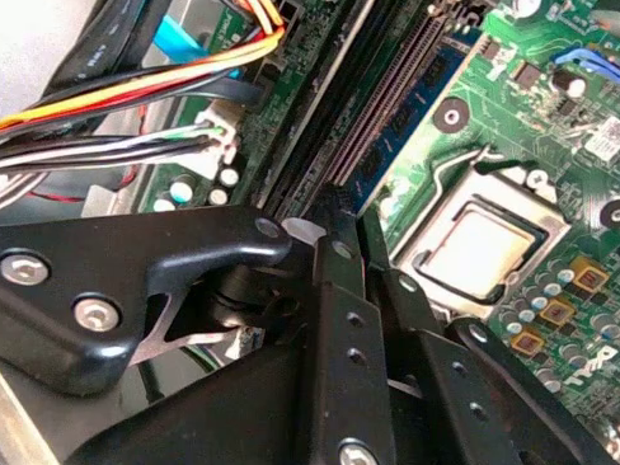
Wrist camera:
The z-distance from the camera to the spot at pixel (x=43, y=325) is 66 millimeters.
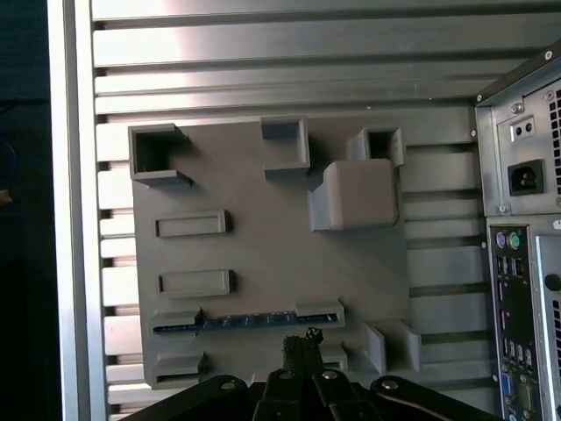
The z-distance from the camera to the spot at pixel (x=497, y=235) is 269 millimeters.
